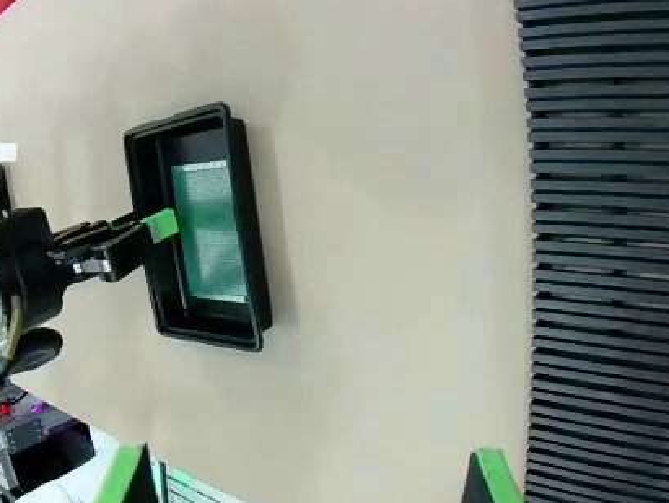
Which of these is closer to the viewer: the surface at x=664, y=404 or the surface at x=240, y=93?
surface at x=664, y=404
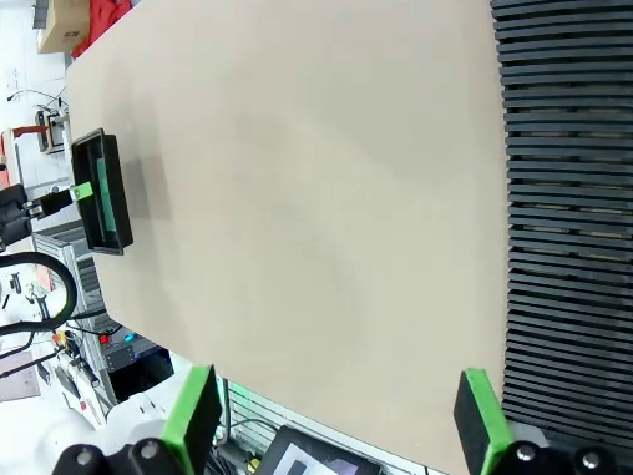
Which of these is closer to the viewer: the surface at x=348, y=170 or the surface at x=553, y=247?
surface at x=553, y=247
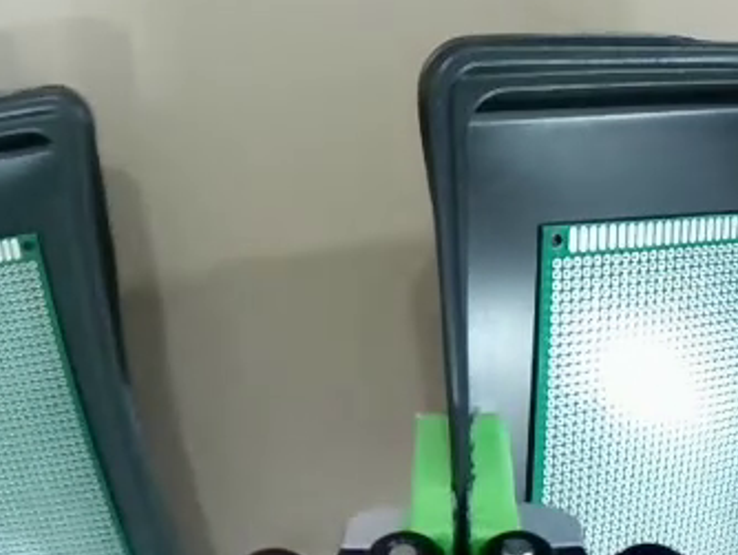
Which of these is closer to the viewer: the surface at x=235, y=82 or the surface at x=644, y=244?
surface at x=644, y=244
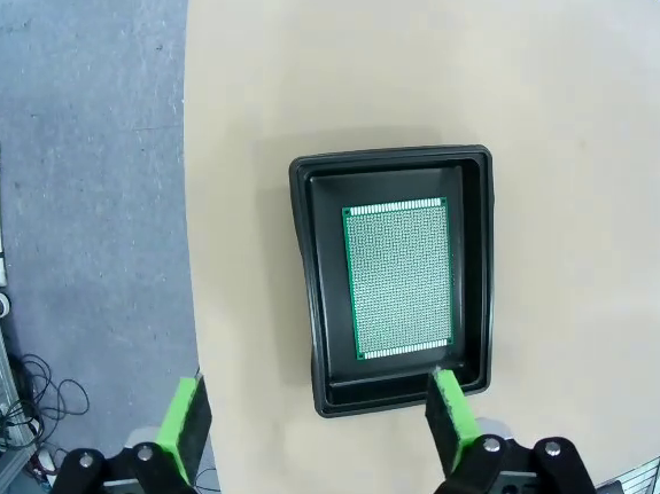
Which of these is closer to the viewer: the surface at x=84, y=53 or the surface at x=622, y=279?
surface at x=622, y=279
